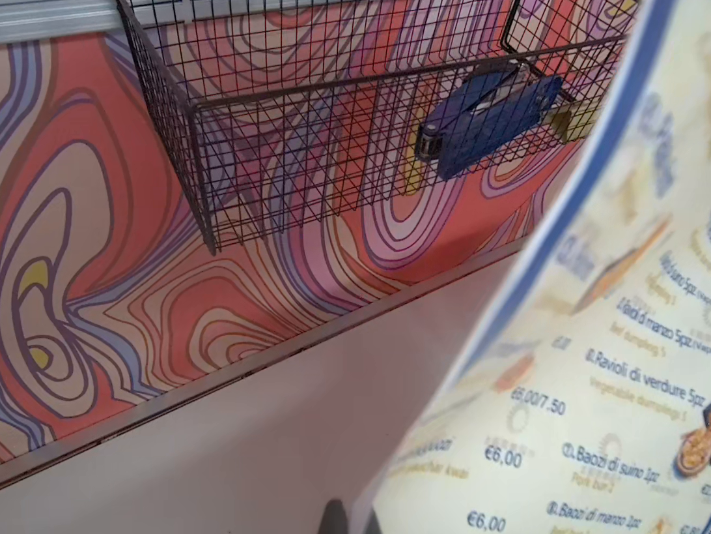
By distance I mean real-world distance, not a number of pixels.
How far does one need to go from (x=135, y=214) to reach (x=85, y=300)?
11.0 centimetres

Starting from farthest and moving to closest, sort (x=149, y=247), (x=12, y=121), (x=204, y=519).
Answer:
(x=204, y=519), (x=149, y=247), (x=12, y=121)

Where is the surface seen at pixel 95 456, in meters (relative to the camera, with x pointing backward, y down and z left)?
(-0.516, 0.217, 0.318)

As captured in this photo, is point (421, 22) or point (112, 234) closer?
point (112, 234)

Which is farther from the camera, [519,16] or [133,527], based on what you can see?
[519,16]

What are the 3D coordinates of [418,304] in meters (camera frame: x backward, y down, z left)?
(-0.713, 0.059, -0.101)

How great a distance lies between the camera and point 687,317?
0.17 meters

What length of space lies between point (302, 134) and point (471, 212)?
1.173 feet

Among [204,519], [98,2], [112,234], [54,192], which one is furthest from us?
[204,519]

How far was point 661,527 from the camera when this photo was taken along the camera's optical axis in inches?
6.84

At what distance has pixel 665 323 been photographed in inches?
6.40

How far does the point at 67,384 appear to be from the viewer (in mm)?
499

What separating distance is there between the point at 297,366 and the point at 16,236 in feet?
1.20

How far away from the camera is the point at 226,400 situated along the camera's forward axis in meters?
0.58

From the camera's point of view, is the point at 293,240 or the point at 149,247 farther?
the point at 293,240

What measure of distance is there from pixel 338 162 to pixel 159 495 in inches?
16.47

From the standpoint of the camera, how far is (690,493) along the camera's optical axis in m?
0.18

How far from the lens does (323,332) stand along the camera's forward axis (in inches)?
26.65

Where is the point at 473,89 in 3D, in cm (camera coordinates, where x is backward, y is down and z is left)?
(-35.1, -13.0, -9.2)

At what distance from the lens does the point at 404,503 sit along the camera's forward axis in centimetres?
11.3

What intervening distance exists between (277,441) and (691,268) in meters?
0.49

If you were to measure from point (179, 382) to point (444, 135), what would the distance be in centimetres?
49.4

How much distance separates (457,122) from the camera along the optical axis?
0.32m
